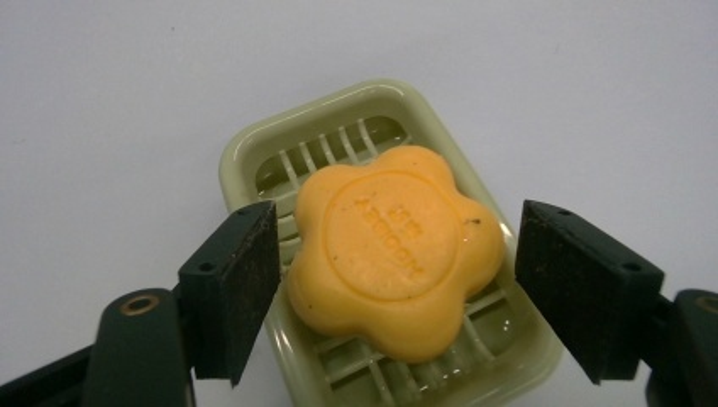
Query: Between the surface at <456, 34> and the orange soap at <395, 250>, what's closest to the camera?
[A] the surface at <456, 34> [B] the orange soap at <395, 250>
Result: B
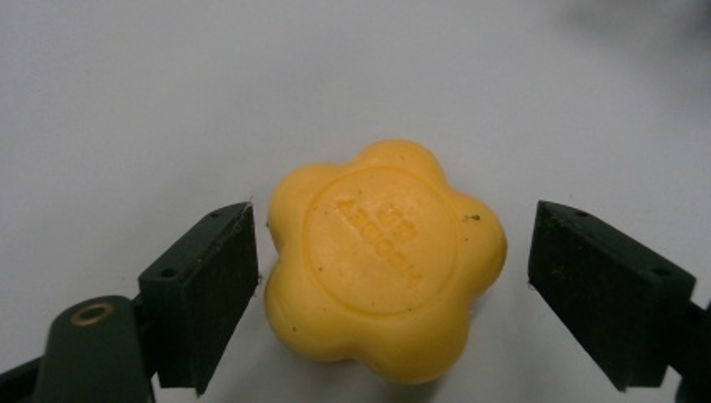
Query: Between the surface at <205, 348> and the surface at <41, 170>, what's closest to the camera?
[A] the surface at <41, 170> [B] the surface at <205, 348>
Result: B
